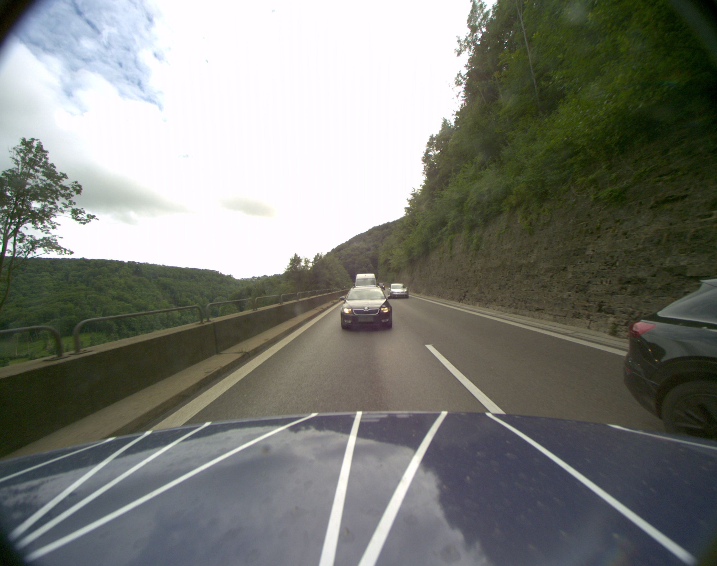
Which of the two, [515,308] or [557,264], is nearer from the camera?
[557,264]

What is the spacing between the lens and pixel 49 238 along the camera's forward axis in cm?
1822

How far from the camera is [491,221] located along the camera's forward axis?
14.2 m

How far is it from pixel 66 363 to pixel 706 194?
35.3ft

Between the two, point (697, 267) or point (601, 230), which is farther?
point (601, 230)

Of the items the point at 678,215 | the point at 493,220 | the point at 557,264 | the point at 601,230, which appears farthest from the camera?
the point at 493,220

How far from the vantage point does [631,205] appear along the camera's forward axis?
20.8 feet

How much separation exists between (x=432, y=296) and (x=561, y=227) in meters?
15.2

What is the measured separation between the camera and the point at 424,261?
30.4 m

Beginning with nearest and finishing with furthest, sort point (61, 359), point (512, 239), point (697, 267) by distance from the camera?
point (61, 359) < point (697, 267) < point (512, 239)

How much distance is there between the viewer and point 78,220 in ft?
68.8

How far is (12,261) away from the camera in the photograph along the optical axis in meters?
16.5

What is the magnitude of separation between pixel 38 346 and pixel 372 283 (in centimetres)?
2272

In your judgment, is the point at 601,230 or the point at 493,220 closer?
the point at 601,230

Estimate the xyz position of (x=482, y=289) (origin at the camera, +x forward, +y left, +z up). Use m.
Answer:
(13.52, -6.56, -0.20)

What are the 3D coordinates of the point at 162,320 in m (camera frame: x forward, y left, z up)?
(4.39, 3.43, -0.61)

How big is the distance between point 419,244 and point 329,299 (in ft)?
41.9

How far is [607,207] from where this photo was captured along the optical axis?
701cm

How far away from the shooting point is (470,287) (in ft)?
49.3

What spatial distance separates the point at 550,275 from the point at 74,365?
1156 cm

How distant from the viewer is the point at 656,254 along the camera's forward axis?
218 inches

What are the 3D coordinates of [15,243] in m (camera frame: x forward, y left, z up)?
(16.82, 22.98, 2.83)

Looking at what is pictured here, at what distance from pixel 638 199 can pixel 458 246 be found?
12.8 metres
